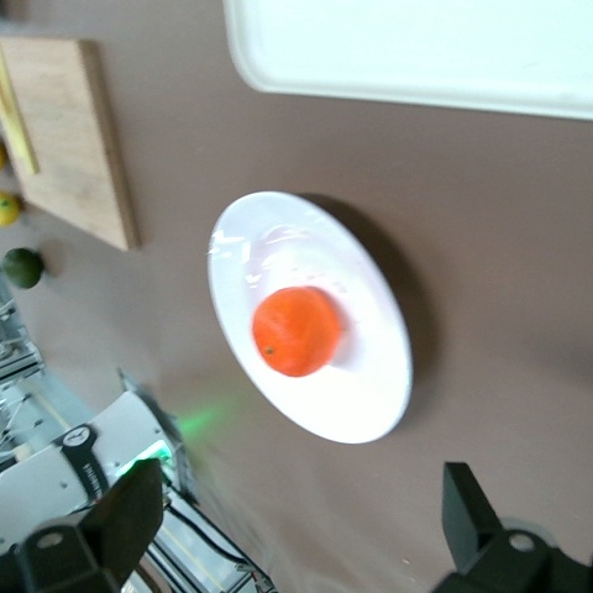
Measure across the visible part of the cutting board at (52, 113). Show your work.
Physical size ≈ 24.0 cm
Endpoints: (36, 38), (78, 228)
Apparent size = √((78 − 36)² + (228 − 38)²) = 195 px
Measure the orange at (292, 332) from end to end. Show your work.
Physical size ≈ 6.9 cm
Endpoints: (258, 350), (336, 311)
Apparent size = √((336 − 258)² + (350 − 311)²) = 87 px
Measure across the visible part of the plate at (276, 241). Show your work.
Physical size ≈ 21.2 cm
Endpoints: (249, 195), (371, 440)
Apparent size = √((371 − 249)² + (440 − 195)²) = 274 px
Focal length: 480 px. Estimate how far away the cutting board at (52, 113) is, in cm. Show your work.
Depth = focal length × physical size / apparent size = 480 × 24.0 / 195 = 59.1 cm
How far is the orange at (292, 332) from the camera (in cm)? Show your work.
Depth = focal length × physical size / apparent size = 480 × 6.9 / 87 = 38.1 cm
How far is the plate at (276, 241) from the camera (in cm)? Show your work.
Depth = focal length × physical size / apparent size = 480 × 21.2 / 274 = 37.1 cm
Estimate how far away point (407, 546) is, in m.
0.46
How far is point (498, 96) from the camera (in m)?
0.24
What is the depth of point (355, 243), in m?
0.30
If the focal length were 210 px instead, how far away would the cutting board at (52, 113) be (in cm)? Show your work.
Depth = focal length × physical size / apparent size = 210 × 24.0 / 195 = 25.8 cm
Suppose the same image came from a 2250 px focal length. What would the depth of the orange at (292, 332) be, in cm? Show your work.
Depth = focal length × physical size / apparent size = 2250 × 6.9 / 87 = 178.4 cm
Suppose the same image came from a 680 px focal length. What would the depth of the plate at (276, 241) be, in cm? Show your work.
Depth = focal length × physical size / apparent size = 680 × 21.2 / 274 = 52.6 cm
